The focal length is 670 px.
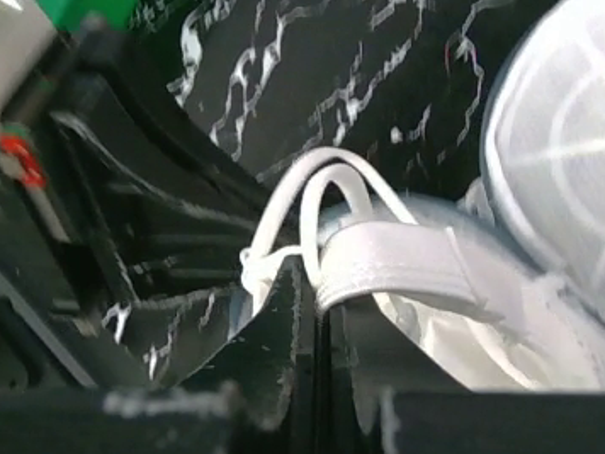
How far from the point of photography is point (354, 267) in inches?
4.88

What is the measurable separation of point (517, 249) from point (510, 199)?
23mm

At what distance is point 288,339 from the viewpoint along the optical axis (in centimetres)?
9.7

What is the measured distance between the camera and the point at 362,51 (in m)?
0.369

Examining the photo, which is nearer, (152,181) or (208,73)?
(152,181)

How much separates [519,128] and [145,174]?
16.1 centimetres

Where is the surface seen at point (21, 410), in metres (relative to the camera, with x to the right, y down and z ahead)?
(-0.014, 0.009, 0.034)

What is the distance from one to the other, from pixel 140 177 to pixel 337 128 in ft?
0.549

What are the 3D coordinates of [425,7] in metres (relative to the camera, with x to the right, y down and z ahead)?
(0.067, -0.120, 0.355)

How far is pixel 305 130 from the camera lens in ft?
1.242

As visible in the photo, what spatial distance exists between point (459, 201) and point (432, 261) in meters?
0.208

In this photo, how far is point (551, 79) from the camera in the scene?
0.281 metres

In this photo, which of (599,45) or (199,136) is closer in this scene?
(199,136)

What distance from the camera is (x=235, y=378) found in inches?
3.29

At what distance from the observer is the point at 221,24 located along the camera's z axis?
0.418m

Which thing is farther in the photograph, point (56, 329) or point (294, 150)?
point (56, 329)

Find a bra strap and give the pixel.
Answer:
(401, 257)

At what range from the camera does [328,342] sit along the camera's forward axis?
9.7 cm
